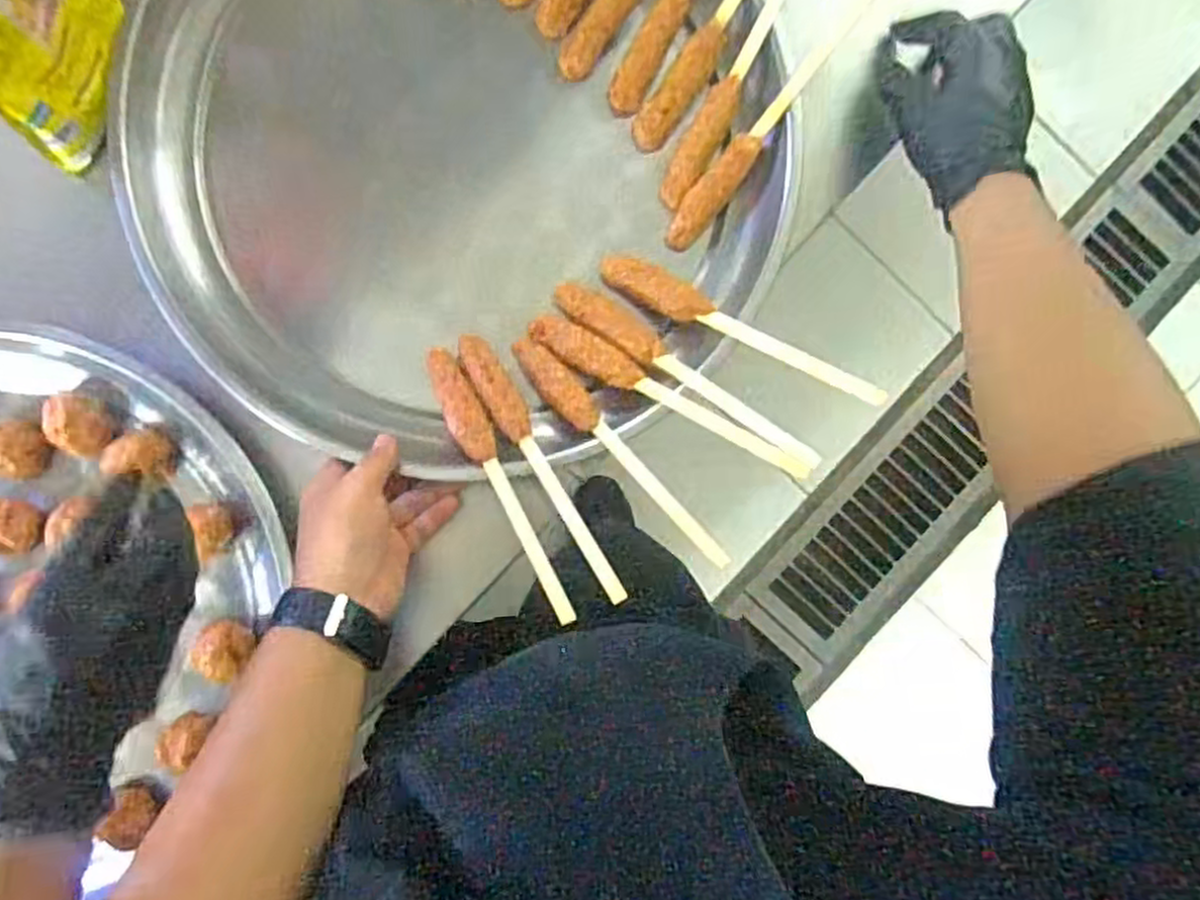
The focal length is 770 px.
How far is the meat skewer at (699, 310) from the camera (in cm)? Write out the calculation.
Endpoints: (606, 257), (877, 407)
Real size ≈ 20.3 cm
Apparent size = √((877 − 606)² + (407 − 257)²) = 310 px
Depth = focal length × real size / apparent size = 770 × 20.3 / 310 = 50.4 cm
